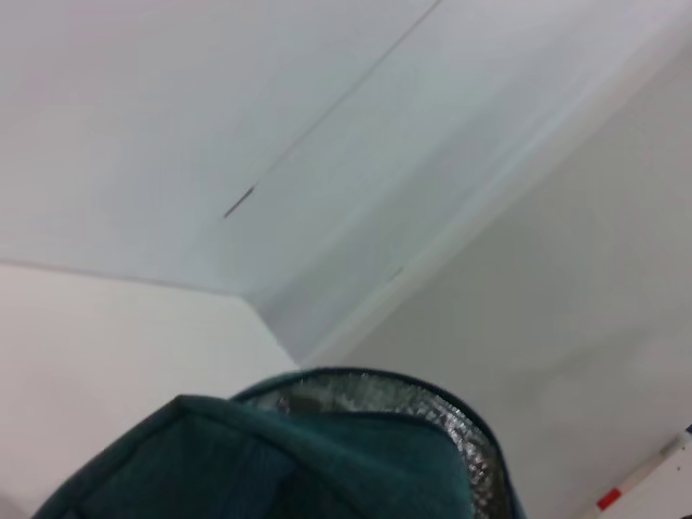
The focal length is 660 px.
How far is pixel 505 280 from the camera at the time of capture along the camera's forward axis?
144.3cm

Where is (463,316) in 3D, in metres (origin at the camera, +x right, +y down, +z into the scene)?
(0.275, 0.119, 1.462)

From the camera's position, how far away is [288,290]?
38.10 inches

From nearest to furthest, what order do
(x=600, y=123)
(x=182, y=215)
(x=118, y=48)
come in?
1. (x=118, y=48)
2. (x=182, y=215)
3. (x=600, y=123)

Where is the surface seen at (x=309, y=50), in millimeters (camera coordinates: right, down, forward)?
(-24, -171, 532)

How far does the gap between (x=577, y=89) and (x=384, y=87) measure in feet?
1.840

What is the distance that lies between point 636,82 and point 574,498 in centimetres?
85.9

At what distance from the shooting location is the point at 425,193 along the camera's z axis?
1.026 meters

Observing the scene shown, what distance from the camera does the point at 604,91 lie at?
46.08 inches

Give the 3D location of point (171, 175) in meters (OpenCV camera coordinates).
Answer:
(-0.139, -0.072, 0.547)

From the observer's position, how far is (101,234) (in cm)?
55.1

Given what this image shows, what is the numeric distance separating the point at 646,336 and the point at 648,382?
95 mm

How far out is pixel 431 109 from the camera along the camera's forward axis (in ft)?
2.586

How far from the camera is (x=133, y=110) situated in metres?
0.456

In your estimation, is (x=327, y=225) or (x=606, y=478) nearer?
(x=327, y=225)

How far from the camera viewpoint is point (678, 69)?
1.349 meters

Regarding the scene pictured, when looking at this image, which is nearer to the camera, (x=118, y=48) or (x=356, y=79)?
(x=118, y=48)

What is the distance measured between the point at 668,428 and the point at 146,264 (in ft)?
3.902

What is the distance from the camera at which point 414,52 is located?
64.5cm

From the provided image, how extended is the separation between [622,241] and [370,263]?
596mm

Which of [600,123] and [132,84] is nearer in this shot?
[132,84]

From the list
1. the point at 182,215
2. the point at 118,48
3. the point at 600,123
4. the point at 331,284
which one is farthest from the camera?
the point at 600,123

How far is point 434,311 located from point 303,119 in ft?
3.049
